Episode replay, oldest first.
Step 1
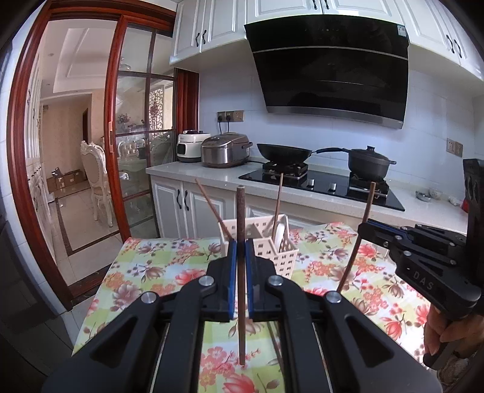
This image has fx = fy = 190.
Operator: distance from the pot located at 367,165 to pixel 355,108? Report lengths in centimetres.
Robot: 40.2
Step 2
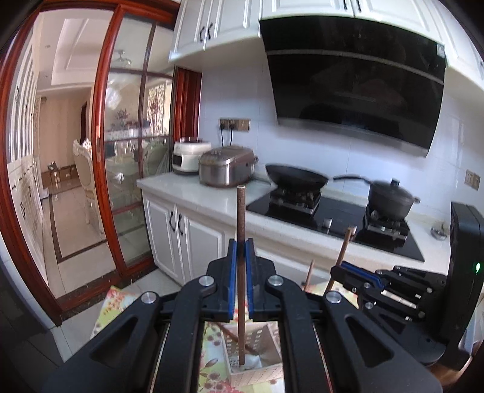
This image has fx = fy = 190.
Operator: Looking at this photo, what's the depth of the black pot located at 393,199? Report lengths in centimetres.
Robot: 55.7
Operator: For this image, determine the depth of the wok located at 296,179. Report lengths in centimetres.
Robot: 73.1
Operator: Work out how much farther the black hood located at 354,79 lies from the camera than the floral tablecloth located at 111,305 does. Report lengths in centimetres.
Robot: 25.9
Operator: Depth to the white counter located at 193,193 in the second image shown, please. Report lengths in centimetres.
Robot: 93.8
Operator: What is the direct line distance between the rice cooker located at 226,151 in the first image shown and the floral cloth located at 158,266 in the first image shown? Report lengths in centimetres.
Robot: 85.8
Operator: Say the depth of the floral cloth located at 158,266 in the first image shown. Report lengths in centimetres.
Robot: 43.8
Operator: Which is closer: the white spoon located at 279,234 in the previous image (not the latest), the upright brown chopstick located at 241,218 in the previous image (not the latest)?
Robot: upright brown chopstick
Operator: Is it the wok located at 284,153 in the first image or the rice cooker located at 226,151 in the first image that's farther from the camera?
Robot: rice cooker
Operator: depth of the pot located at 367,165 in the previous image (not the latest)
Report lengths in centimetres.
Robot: 70.6
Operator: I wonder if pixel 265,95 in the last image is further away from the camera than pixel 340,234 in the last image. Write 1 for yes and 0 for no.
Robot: 1
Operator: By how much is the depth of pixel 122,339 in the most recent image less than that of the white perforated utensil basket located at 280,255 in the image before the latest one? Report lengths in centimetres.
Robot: 30.2
